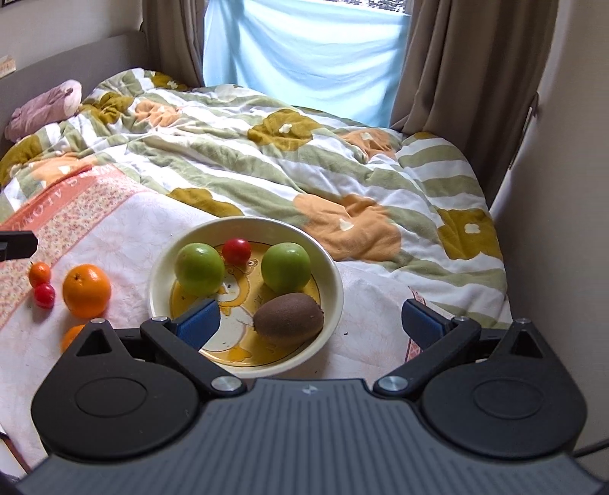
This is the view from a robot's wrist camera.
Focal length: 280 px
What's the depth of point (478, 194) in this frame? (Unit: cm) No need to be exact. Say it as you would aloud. eighty-two centimetres
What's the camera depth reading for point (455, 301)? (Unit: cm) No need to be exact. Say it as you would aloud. fifty centimetres
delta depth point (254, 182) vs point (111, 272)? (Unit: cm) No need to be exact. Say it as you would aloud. forty-five centimetres
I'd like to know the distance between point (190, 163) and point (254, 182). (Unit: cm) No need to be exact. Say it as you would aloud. twenty-five centimetres
